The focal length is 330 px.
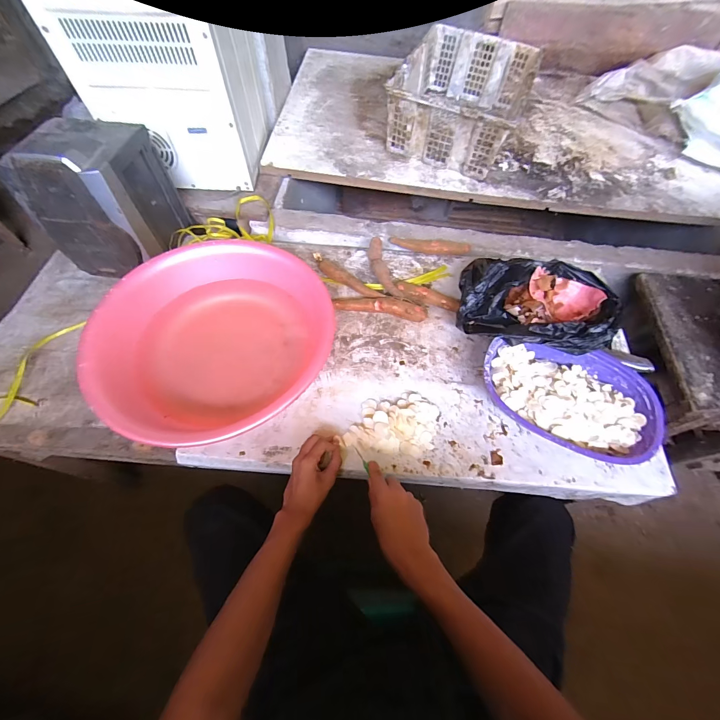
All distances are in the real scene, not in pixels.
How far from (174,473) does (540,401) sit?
1196 mm

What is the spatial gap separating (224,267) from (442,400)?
52.5cm

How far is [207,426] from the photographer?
577 millimetres

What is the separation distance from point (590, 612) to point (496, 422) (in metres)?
1.09

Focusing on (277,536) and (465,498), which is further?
(465,498)

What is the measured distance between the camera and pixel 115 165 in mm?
612

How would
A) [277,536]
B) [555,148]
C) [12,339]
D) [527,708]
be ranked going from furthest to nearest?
1. [555,148]
2. [12,339]
3. [277,536]
4. [527,708]

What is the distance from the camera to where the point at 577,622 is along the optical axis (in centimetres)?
119.0

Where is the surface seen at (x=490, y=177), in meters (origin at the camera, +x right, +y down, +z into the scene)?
(0.376, -0.526, 0.950)

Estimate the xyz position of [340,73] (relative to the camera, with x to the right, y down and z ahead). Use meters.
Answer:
(-0.072, -1.035, 1.191)

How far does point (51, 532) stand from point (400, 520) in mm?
1727

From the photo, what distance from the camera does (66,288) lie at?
2.480ft

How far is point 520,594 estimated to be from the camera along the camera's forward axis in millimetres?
526

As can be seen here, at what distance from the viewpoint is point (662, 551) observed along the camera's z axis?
109.2 cm

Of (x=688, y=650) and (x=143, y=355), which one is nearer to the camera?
(x=143, y=355)

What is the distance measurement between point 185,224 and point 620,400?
1.03m

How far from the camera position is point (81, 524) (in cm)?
145.3

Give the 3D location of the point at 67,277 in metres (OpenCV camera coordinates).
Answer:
(-0.698, -0.196, 0.787)

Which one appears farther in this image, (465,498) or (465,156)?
(465,498)

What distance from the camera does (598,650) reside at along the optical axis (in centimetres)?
113.0

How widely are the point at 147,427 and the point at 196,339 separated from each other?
0.22 metres

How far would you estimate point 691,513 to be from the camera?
111.3 centimetres

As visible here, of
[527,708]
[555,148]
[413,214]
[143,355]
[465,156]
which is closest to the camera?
[527,708]
